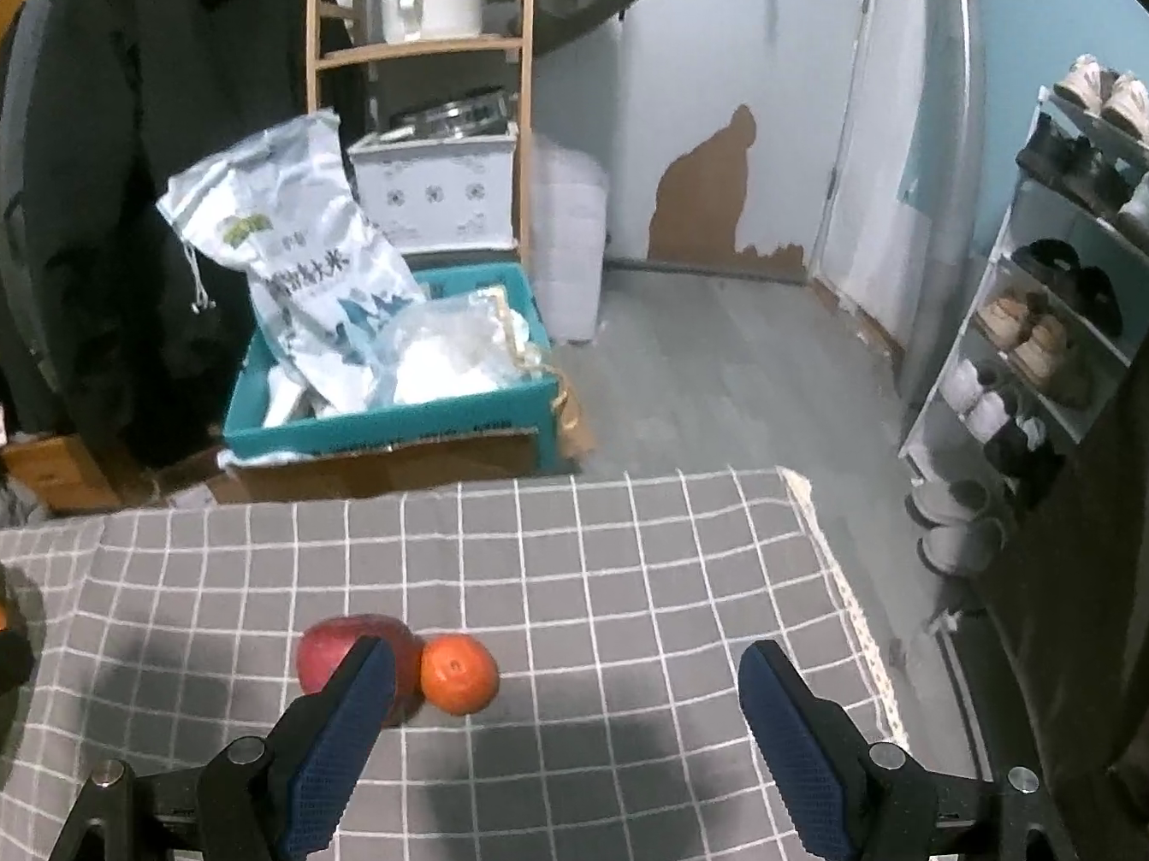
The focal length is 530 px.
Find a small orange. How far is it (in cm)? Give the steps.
Position in the image: (457, 664)
Opposite edges: (420, 674), (498, 674)
Size in pixels = 498 - 420 = 78 px
Actual size ≈ 4.3 cm
Depth = focal length * actual size / size in pixels = 530 * 4.3 / 78 = 29.2 cm
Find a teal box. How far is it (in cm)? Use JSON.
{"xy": [524, 405], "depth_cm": 51.3}
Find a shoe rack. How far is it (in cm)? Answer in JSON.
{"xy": [941, 448], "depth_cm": 97.0}
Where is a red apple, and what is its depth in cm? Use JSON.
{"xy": [323, 645], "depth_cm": 24.6}
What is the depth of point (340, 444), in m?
0.49
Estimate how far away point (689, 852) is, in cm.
23.4
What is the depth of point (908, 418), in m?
1.12
